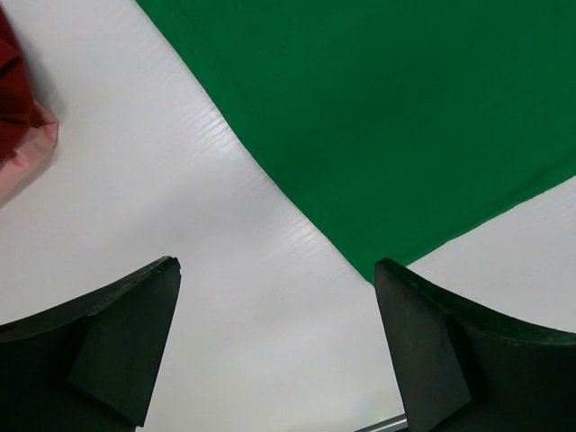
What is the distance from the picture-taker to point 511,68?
0.650ft

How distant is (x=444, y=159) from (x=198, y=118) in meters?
0.16

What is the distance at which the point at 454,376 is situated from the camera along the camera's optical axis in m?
0.08

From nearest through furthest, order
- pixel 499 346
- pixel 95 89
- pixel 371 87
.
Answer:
pixel 499 346, pixel 371 87, pixel 95 89

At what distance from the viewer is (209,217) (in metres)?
0.27

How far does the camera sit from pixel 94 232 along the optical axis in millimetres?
284

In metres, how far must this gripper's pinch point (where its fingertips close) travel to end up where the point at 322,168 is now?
0.11

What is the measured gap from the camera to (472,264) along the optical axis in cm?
25.3

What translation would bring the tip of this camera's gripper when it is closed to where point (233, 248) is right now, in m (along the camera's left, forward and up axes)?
(0.038, 0.124, -0.005)

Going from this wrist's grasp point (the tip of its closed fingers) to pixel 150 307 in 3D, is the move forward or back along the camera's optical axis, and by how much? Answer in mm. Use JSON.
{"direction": "back", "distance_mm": 32}

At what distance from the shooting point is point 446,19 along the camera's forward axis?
7.56 inches

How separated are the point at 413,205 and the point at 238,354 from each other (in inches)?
7.90

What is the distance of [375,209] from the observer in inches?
9.62

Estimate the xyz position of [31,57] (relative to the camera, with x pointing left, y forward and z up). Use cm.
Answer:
(17.3, 23.2, 10.9)

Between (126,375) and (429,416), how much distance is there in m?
0.08

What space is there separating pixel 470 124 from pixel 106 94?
0.779 feet

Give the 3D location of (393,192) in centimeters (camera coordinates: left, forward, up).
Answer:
(-7.0, 23.8, 2.0)

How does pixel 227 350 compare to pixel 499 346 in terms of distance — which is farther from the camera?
pixel 227 350

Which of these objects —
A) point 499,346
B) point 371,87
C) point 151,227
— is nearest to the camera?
point 499,346

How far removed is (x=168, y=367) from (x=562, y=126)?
365 millimetres

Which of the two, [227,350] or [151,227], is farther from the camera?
[227,350]

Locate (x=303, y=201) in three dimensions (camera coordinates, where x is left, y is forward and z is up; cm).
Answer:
(-0.9, 25.0, 1.4)

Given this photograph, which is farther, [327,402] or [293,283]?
[327,402]

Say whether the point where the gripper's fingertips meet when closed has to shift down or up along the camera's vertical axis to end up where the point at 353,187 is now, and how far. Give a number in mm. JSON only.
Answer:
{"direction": "up", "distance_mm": 39}

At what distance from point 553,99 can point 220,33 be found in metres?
0.20

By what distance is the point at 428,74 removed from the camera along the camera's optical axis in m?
0.20

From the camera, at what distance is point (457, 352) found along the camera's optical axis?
0.244ft
